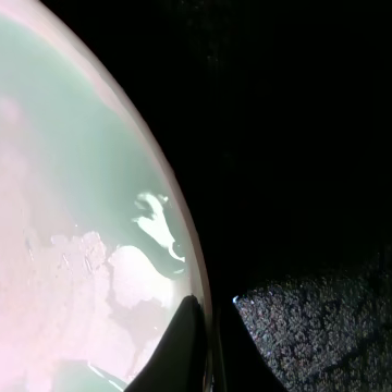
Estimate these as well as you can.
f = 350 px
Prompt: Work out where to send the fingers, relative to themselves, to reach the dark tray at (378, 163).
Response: Right by 4.2 centimeters; up by 4.3 centimeters; forward by 0.7 centimeters.

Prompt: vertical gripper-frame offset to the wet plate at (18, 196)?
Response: Up by 2.6 centimeters.

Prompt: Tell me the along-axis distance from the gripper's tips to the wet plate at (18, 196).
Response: 2.5 centimeters.

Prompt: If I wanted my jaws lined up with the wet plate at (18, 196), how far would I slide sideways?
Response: Left by 5.5 centimeters.

